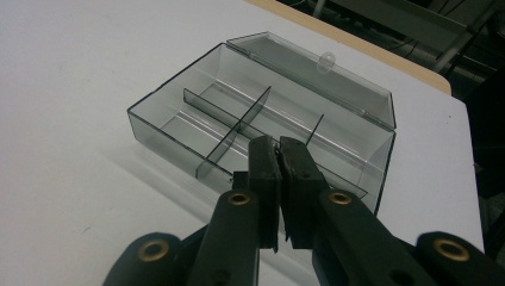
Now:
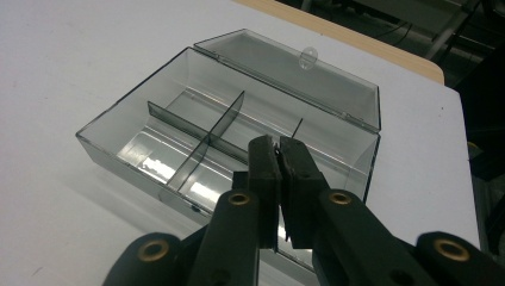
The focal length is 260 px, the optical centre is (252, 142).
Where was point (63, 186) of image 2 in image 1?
[106, 159]
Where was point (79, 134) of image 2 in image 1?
[130, 110]
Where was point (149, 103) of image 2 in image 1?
[185, 90]
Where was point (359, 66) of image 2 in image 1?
[373, 72]
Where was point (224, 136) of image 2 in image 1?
[252, 125]
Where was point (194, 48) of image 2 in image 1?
[227, 44]
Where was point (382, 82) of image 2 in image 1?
[395, 89]
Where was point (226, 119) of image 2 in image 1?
[253, 111]
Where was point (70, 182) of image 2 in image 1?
[112, 156]
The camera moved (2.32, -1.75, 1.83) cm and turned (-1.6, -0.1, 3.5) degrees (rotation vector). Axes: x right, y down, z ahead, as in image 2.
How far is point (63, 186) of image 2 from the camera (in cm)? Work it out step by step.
Same point in image 1: (106, 159)
Lens distortion: small
With the camera's turn undone = (106, 159) rotated by (1.6, 0.1, -3.5) degrees = (108, 161)
Shift in x = 108 - 63 = 45 px
Pixels from centre = 108 - 252 = -144 px
Depth = (focal length * move right - pixels from centre * move ahead) / shift = (260 * 2.32 - (-144) * 1.83) / 45 = (603.2 - (-263.52)) / 45 = 866.72 / 45 = 19.3 cm
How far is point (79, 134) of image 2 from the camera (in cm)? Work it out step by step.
Same point in image 1: (130, 110)
Lens distortion: small
With the camera's turn undone = (130, 110) rotated by (1.6, 0.1, -3.5) degrees = (128, 110)
Shift in x = 128 - 79 = 49 px
Pixels from centre = 128 - 252 = -124 px
Depth = (focal length * move right - pixels from centre * move ahead) / shift = (260 * 2.32 - (-124) * 1.83) / 49 = (603.2 - (-226.92)) / 49 = 830.12 / 49 = 16.9 cm
